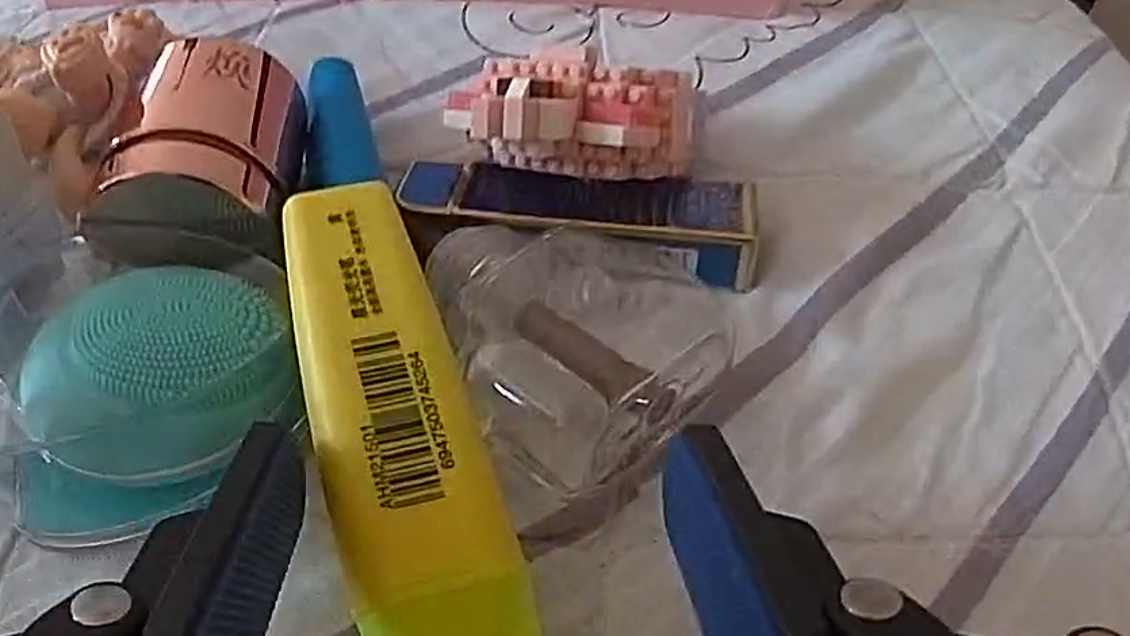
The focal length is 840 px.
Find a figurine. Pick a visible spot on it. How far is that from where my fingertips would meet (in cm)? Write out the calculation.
Where the fingertips would meet: pixel (485, 465), depth ≈ 12.9 cm
Figurine: pixel (558, 111), depth ≈ 16.2 cm
Forward = object depth - fingertip depth = 16.2 - 12.9 = 3.3 cm
Right of the fingertips ≈ 1.4 cm
Down from the fingertips ≈ -6.1 cm
Distance = √(forward² + right² + down²) = √(3.3² + 1.4² + (-6.1)²) = 7.1 cm
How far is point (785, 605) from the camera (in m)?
0.072
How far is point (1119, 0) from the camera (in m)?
1.249
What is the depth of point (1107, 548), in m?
0.114
